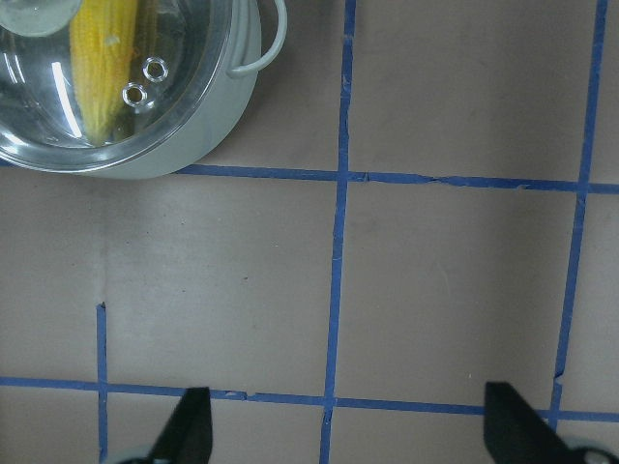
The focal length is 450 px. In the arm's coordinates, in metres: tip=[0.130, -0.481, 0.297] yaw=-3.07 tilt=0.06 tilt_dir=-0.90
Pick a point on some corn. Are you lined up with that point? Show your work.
Corn: pixel (102, 29)
Where the gripper would land: (334, 271)
Gap right in the image ≈ -0.178 m
Gap up in the image ≈ 0.207 m
Image right, in the arm's axes = (cos(yaw), sin(yaw)) = (cos(-3.07), sin(-3.07)) = (-0.997, -0.072)
Image up, in the arm's axes = (-sin(yaw), cos(yaw)) = (0.072, -0.997)
Move = gap right × image right + gap up × image up = -0.178 × (-0.997, -0.072) + 0.207 × (0.072, -0.997) = (0.192, -0.194) m
New position = tip + move = (0.130, -0.481) + (0.192, -0.194) = (0.322, -0.675) m
Length of the move = √(0.192² + (-0.194)²) = 0.273 m
Lined up (within 0.02 m)? 0.273 ≥ 0.02, so no
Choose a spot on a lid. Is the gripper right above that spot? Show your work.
Lid: pixel (98, 87)
Where the gripper would land: (334, 271)
Gap right in the image ≈ -0.187 m
Gap up in the image ≈ 0.165 m
Image right, in the arm's axes = (cos(yaw), sin(yaw)) = (cos(-3.07), sin(-3.07)) = (-0.997, -0.072)
Image up, in the arm's axes = (-sin(yaw), cos(yaw)) = (0.072, -0.997)
Move = gap right × image right + gap up × image up = -0.187 × (-0.997, -0.072) + 0.165 × (0.072, -0.997) = (0.198, -0.151) m
New position = tip + move = (0.130, -0.481) + (0.198, -0.151) = (0.328, -0.632) m
Length of the move = √(0.198² + (-0.151)²) = 0.249 m
Lined up (within 0.02 m)? 0.249 ≥ 0.02, so no
